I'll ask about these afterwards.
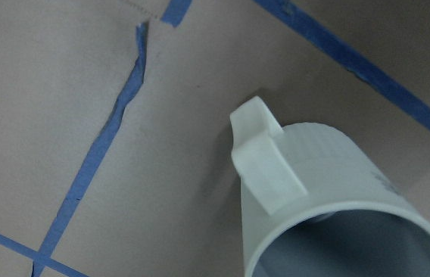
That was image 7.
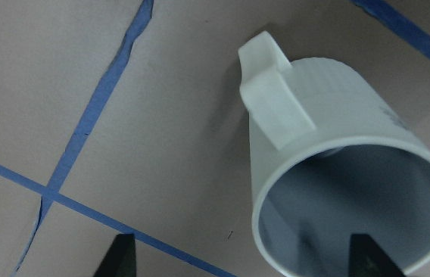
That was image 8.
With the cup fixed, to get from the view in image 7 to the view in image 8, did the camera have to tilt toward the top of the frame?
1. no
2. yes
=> 1
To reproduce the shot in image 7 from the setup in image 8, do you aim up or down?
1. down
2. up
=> 2
